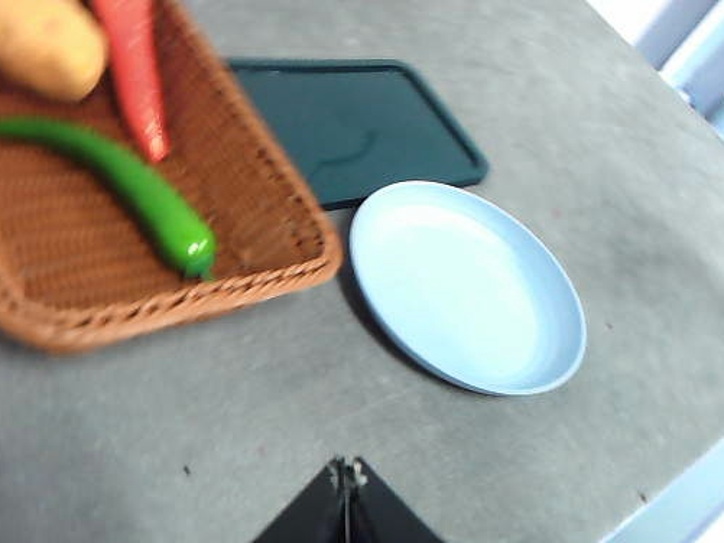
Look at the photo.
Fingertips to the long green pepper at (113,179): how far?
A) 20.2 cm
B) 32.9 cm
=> B) 32.9 cm
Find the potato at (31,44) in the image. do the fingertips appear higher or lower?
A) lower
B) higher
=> A) lower
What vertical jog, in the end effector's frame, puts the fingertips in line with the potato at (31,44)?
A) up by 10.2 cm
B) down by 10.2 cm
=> A) up by 10.2 cm
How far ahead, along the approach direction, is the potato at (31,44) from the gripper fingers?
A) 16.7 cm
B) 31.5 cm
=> B) 31.5 cm
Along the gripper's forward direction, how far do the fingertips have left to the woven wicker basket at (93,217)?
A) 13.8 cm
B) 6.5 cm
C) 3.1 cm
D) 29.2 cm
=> D) 29.2 cm
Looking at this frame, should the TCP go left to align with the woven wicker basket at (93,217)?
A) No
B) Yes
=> B) Yes
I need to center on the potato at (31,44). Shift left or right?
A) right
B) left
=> B) left
